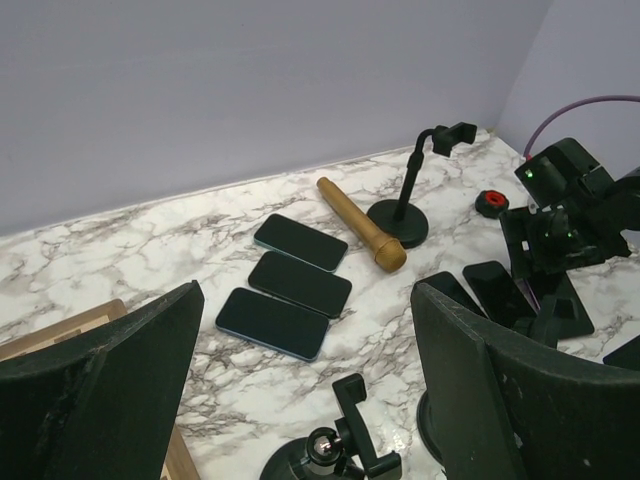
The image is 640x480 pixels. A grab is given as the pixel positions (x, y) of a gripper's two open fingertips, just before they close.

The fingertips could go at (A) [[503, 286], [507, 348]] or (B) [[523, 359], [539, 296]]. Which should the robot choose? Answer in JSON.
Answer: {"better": "B", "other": "misses"}

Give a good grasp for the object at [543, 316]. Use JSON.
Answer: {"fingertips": [[516, 317], [567, 344]]}

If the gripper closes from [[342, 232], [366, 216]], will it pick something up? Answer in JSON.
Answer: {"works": true}

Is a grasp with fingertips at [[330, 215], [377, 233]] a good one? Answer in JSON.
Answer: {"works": false, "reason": "blocked"}

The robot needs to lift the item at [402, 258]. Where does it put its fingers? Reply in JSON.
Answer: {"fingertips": [[339, 235], [361, 207]]}

